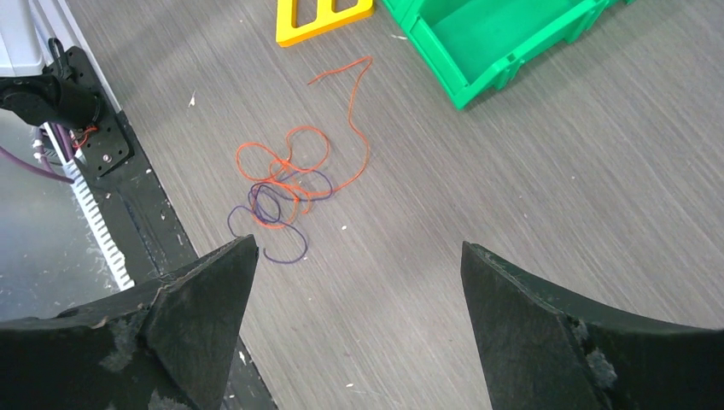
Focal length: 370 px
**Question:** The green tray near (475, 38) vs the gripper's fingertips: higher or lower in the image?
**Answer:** Higher

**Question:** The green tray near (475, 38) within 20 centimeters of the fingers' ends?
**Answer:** No

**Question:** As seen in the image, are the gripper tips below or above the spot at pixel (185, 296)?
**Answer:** Above

